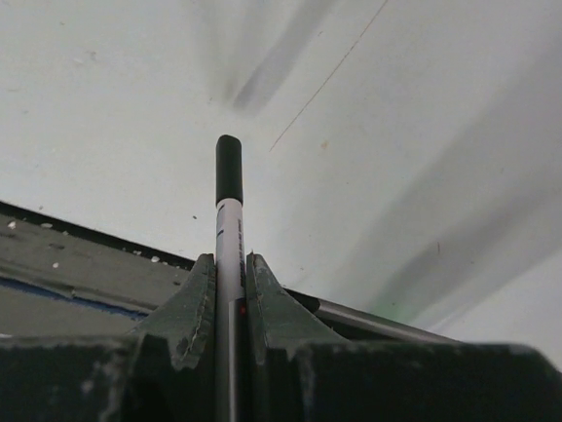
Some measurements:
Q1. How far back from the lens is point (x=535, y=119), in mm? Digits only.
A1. 231

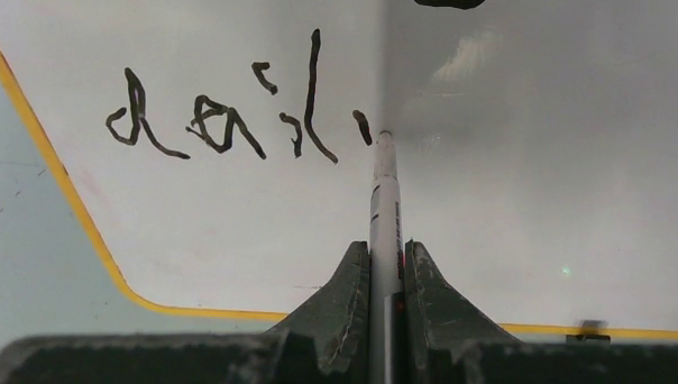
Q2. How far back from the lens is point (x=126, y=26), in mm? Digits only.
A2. 177

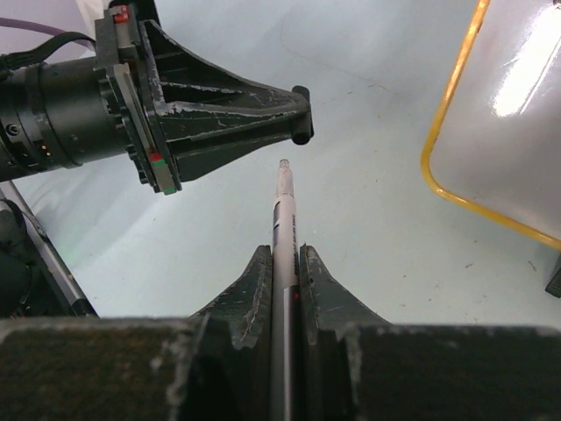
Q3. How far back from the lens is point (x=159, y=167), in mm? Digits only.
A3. 208

